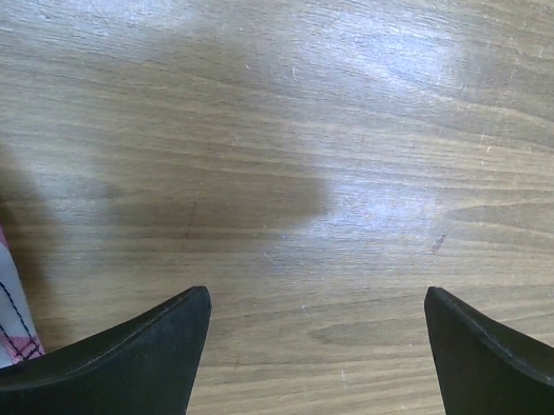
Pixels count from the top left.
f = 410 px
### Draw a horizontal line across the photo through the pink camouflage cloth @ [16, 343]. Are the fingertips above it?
yes

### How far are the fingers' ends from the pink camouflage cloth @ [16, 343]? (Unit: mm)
102

